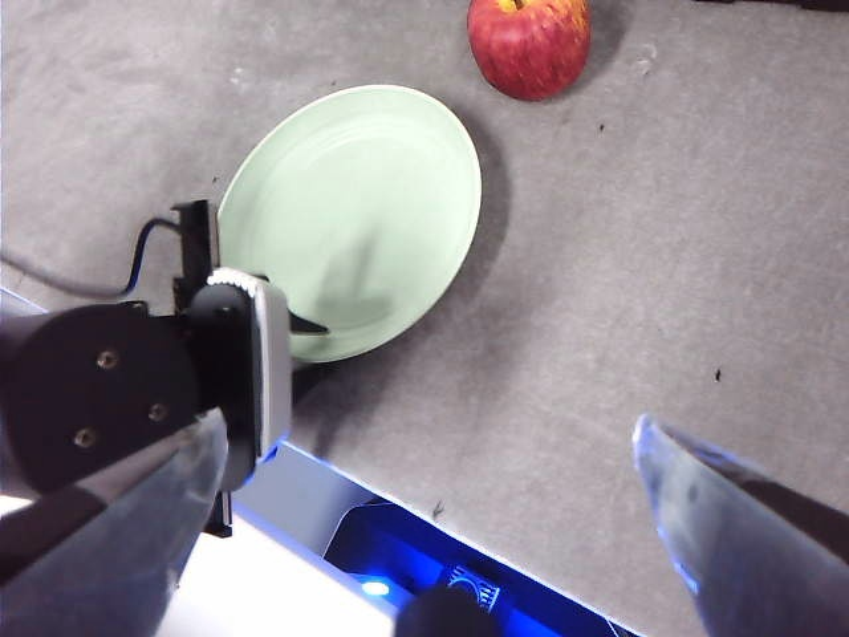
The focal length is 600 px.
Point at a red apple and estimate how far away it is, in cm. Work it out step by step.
Pixel: (528, 43)
Opposite edges: (471, 50), (588, 50)
Size in pixels = 588 - 471 = 117 px
Physical size: about 7.0 cm
Depth = focal length * physical size / size in pixels = 600 * 7.0 / 117 = 35.9 cm
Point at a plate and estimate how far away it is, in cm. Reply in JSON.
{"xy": [358, 199], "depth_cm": 42.2}
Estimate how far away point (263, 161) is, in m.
0.442
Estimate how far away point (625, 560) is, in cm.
29.0
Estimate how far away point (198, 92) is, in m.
0.524
